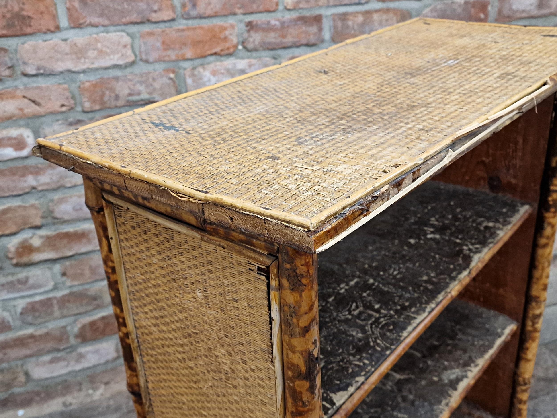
**Okay, the spot at pixel column 92, row 341 versus the weathered brick at column 75, row 54: which one's closer to the camera?**
The weathered brick at column 75, row 54

**how far away is the spot at pixel column 218, row 138 from the camera in this shot**
111cm

**i need the depth for the spot at pixel column 448, row 274**
141cm

**How far back from the lens is the spot at pixel column 550, row 223?**
156cm

**What is the direct line distance between the weathered brick at column 75, row 54 and the spot at pixel column 92, row 341?**
66cm

**Give the 3D distance separating the spot at pixel column 218, row 138 and the spot at pixel column 550, row 223.**
79cm

